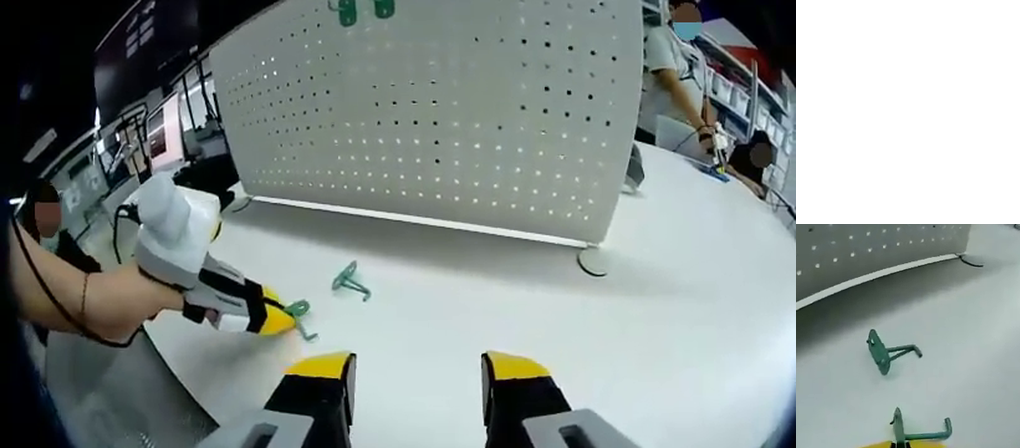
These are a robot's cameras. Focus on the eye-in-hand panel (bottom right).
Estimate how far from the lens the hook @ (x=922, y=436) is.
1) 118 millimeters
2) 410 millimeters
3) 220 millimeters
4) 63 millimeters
1
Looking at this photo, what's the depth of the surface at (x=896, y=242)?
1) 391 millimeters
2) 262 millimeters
2
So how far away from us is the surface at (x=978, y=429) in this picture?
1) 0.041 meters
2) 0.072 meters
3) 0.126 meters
3
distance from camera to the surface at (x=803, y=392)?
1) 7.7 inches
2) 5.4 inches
2
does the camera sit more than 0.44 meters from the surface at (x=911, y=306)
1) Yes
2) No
2
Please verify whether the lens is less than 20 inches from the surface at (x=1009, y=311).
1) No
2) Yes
2
